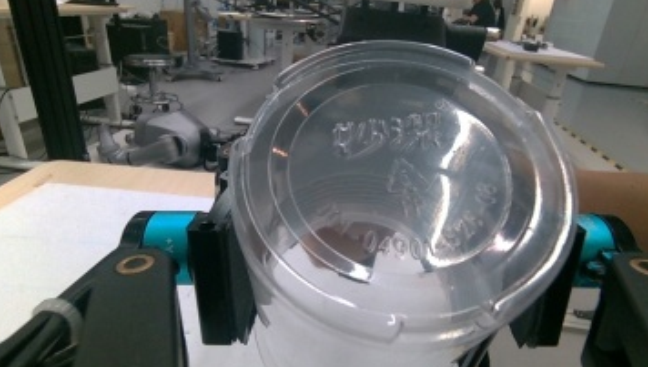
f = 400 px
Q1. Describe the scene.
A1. A clear plastic container with raised lettering on its round end sits between the black and teal jaws of a gripper. Behind it is a workshop or lab with several tables, a stool and assorted equipment on a grey floor. Part of a person is visible in the background at the upper right.

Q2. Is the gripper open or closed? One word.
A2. Open

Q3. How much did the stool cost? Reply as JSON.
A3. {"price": null, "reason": "A photo can't show what the stool cost."}

Q4. the cup at (401, 180) further than 10 cm from cam
A4. No.

Q5. Estimate the true distance between the cup at (401, 180) and the spot at pixel (124, 306). In cm, please.
A5. 5.7

